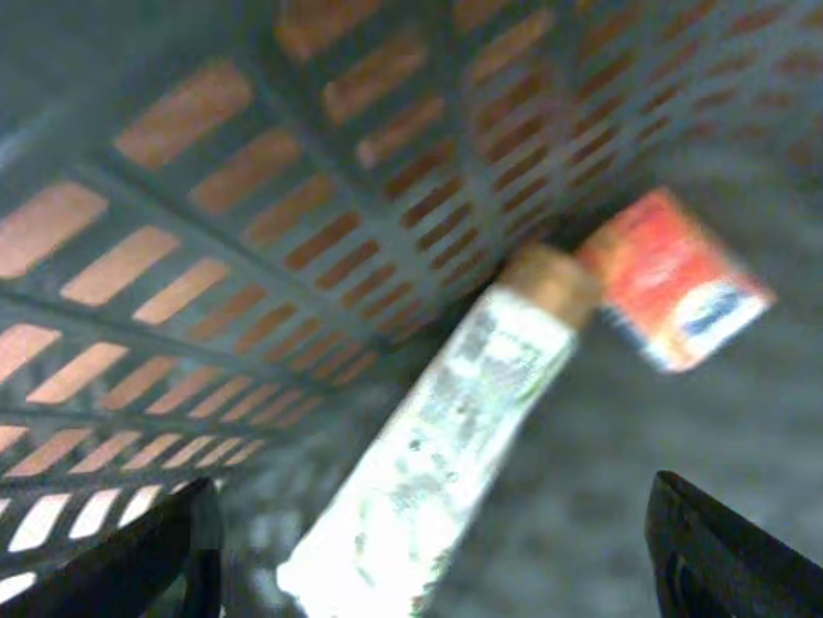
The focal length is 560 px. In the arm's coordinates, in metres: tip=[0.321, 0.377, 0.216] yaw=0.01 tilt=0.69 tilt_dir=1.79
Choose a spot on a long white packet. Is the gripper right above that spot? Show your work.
Long white packet: at (438, 438)
Spot straight below the gripper: (496, 461)
Error right in the image ~ -0.027 m
Error up in the image ~ 0.009 m
Image right, in the arm's axes = (cos(yaw), sin(yaw)) = (cos(0.01), sin(0.01)) = (1.000, 0.010)
Image up, in the arm's axes = (-sin(yaw), cos(yaw)) = (-0.010, 1.000)
Move = error right * image right + error up * image up = -0.027 * (1.000, 0.010) + 0.009 * (-0.010, 1.000) = (-0.027, 0.009) m
Target = tip + move = (0.321, 0.377) + (-0.027, 0.009) = (0.294, 0.386) m
Distance to move = sqrt((-0.027)**2 + 0.009**2) = 0.028 m
Lined up (within 0.02 m)? 0.028 >= 0.02, so no
